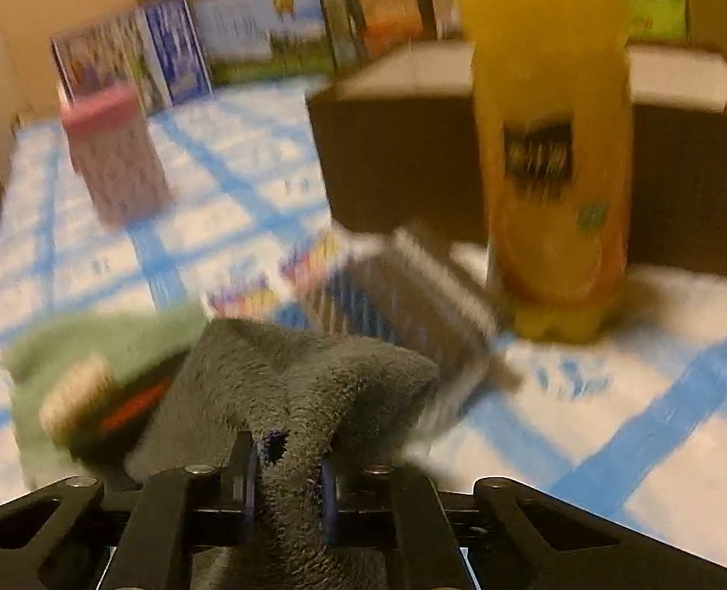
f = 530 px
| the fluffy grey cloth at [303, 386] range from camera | 130 millimeters |
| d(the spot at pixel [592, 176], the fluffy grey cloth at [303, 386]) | 186 millimeters |
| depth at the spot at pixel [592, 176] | 241 millimeters |
